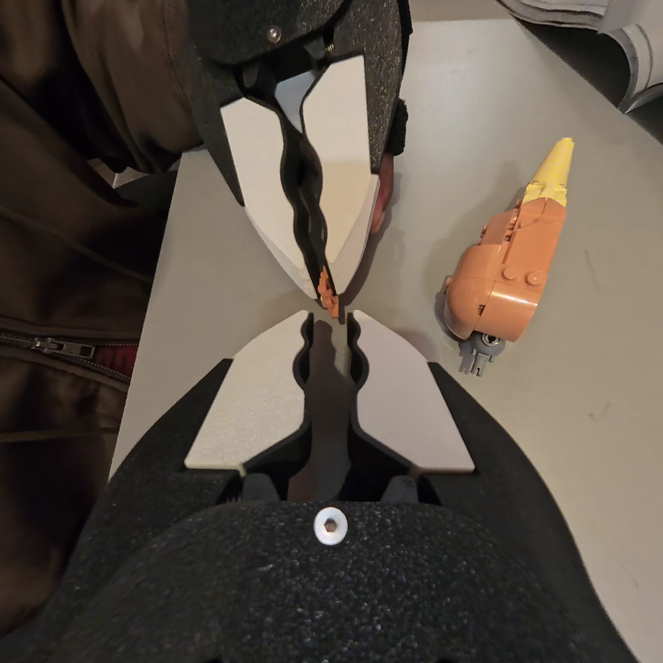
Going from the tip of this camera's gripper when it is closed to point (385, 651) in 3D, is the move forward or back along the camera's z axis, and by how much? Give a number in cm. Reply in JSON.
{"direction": "back", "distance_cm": 10.7}

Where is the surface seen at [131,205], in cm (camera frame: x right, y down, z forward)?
(-21.1, -13.3, 29.3)

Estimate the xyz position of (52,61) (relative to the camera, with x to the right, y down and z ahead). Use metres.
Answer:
(-0.215, -0.209, 0.215)

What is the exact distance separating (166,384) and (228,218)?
13.7cm

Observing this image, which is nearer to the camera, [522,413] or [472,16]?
[522,413]

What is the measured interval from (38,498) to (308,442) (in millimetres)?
239

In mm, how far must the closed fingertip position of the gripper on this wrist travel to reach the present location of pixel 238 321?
83

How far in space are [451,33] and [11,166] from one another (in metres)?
0.34

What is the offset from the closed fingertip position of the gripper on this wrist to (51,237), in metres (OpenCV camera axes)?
(-0.204, -0.060, 0.058)

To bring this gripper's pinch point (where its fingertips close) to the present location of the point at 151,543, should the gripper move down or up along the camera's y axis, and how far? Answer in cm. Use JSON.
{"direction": "down", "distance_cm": 4.4}

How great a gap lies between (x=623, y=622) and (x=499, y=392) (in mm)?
91

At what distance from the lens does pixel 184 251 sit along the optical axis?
23.1cm

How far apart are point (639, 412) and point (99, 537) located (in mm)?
192

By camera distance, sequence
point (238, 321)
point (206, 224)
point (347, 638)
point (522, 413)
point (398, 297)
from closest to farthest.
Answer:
point (347, 638) → point (522, 413) → point (398, 297) → point (238, 321) → point (206, 224)

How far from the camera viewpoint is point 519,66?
0.19m

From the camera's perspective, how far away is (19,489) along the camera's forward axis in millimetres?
180

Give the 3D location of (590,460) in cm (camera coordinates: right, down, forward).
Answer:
(11.4, 5.7, 12.2)

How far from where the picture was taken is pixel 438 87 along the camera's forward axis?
0.21 m

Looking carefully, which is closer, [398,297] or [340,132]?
[340,132]

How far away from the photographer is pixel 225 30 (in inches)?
4.35

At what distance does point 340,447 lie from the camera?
153mm

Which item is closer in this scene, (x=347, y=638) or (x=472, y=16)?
(x=347, y=638)

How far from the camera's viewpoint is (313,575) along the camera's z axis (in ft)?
0.14

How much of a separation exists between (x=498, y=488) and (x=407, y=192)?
181 millimetres

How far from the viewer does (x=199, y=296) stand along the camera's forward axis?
212 millimetres

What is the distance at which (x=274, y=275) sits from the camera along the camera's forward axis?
199 millimetres

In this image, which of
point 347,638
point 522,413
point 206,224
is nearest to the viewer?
point 347,638
